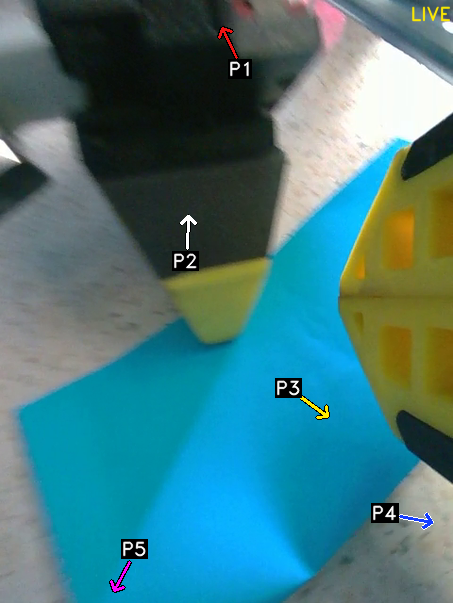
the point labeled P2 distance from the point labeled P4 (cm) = 12.0
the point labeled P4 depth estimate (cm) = 11.2
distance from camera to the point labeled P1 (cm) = 8.6
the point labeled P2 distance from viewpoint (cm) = 11.1
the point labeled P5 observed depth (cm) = 10.6
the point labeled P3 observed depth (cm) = 12.9
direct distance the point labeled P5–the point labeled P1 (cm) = 15.4
